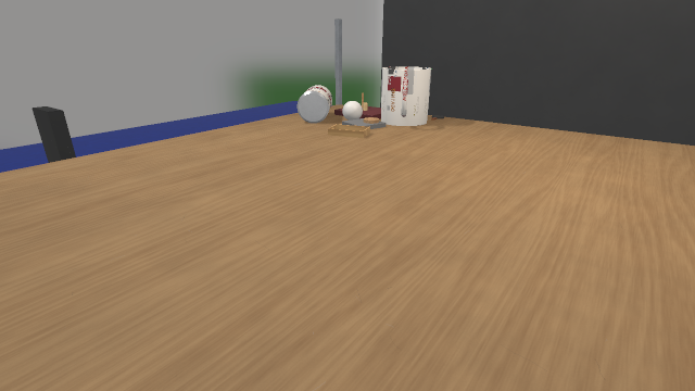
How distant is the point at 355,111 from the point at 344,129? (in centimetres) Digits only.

8.6

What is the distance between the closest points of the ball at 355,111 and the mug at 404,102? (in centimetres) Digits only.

4.0

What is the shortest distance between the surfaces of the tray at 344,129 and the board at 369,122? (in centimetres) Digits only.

1.1

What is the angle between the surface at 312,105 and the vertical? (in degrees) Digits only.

0

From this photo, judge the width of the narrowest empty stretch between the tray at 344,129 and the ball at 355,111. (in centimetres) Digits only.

7.7

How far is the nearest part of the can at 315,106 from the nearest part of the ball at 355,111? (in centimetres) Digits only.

2.8

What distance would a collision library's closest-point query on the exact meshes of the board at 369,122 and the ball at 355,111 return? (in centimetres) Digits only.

0.7

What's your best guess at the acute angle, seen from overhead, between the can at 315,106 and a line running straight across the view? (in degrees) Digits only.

88

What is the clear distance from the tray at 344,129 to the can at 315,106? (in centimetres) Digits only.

6.7

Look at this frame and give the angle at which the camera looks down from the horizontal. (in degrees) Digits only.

22

